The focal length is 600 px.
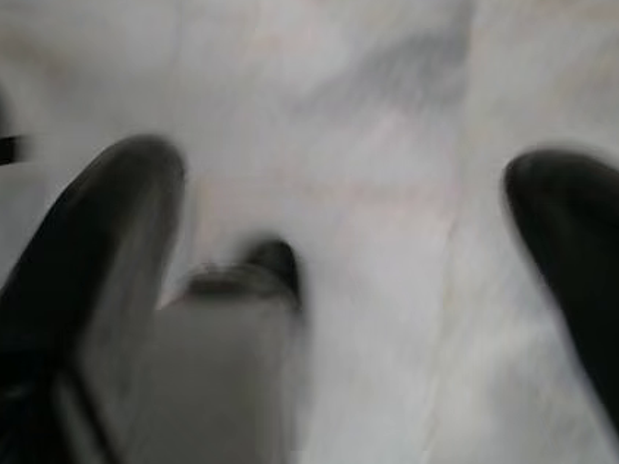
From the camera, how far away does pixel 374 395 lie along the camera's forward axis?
622 millimetres

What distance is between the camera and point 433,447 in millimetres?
621

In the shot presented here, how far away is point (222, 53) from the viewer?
633mm

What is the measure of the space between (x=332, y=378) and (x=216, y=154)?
263mm

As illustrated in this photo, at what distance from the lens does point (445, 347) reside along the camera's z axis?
622 millimetres

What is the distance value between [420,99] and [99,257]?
597mm

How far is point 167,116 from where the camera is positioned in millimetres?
634

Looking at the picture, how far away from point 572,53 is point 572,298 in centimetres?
61.5

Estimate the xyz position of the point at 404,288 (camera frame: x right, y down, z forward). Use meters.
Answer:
(0.095, 0.057, 0.624)

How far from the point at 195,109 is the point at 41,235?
23.12 inches

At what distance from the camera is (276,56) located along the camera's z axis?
2.071 feet

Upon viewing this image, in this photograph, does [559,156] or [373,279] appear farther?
[373,279]

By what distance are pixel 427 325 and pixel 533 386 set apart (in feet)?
0.385

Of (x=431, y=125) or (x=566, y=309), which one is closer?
(x=566, y=309)

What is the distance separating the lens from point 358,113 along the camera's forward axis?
2.059ft

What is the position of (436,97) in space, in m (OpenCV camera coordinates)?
(0.132, -0.141, 0.626)

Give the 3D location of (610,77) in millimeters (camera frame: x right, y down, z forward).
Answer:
(308, -160, 624)

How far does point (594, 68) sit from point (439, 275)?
268 millimetres

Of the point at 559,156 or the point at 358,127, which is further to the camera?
the point at 358,127

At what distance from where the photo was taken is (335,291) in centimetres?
62.5

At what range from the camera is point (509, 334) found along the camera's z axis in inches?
24.44
